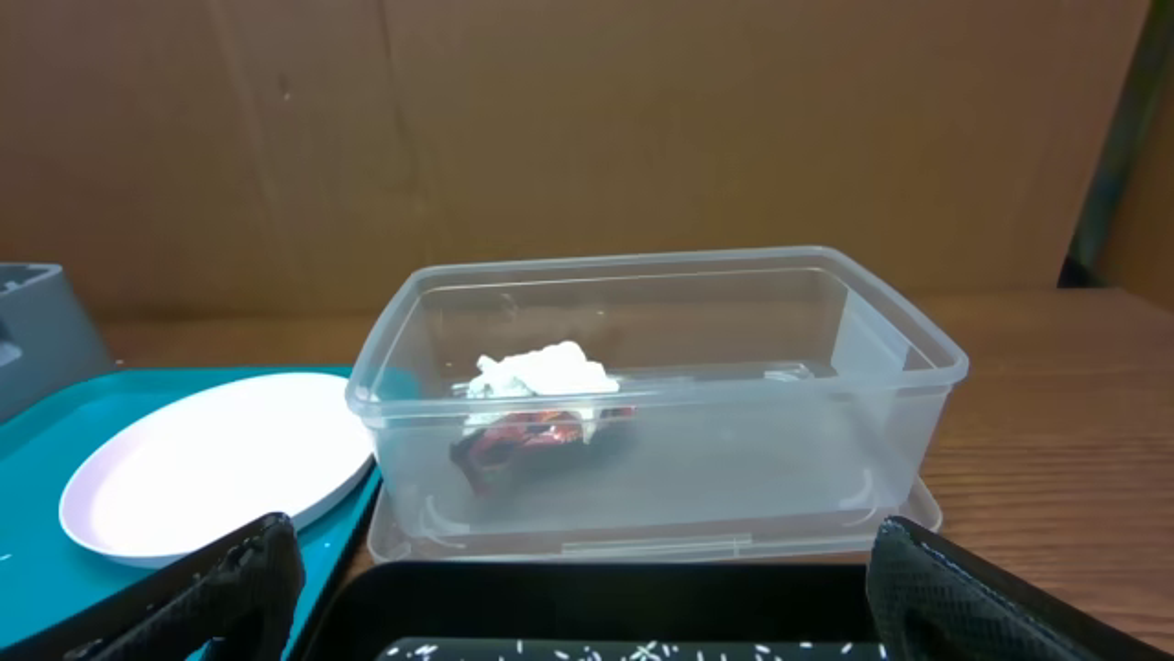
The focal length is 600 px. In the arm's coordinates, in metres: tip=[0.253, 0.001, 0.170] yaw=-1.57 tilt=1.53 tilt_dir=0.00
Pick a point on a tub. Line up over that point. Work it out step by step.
Tub: at (881, 423)
Spot straight below the gripper: below the picture
Gap right in the picture: about 0.146 m
Gap up in the picture: about 0.177 m
Picture right, in the arm's axes = (cos(yaw), sin(yaw)) = (cos(-1.57), sin(-1.57)) = (0.001, -1.000)
Picture up, in the arm's axes = (-sin(yaw), cos(yaw)) = (1.000, 0.001)
Move = gap right * picture right + gap up * picture up = 0.146 * (0.001, -1.000) + 0.177 * (1.000, 0.001) = (0.177, -0.146) m
New position = tip + move = (0.253, 0.001) + (0.177, -0.146) = (0.430, -0.145) m
Length of the move = sqrt(0.177^2 + (-0.146)^2) = 0.229 m
Lined up before the move (within 0.02 m)? 0.229 >= 0.02, so no
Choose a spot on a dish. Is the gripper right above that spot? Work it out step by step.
Dish: at (202, 467)
Spot straight below the gripper: below the picture
Gap right in the picture: about -0.262 m
Gap up in the picture: about 0.241 m
Picture right, in the arm's axes = (cos(yaw), sin(yaw)) = (cos(-1.57), sin(-1.57)) = (0.001, -1.000)
Picture up, in the arm's axes = (-sin(yaw), cos(yaw)) = (1.000, 0.001)
Move = gap right * picture right + gap up * picture up = -0.262 * (0.001, -1.000) + 0.241 * (1.000, 0.001) = (0.241, 0.262) m
New position = tip + move = (0.253, 0.001) + (0.241, 0.262) = (0.494, 0.263) m
Length of the move = sqrt(0.241^2 + 0.262^2) = 0.356 m
Lined up (within 0.02 m)? 0.356 >= 0.02, so no
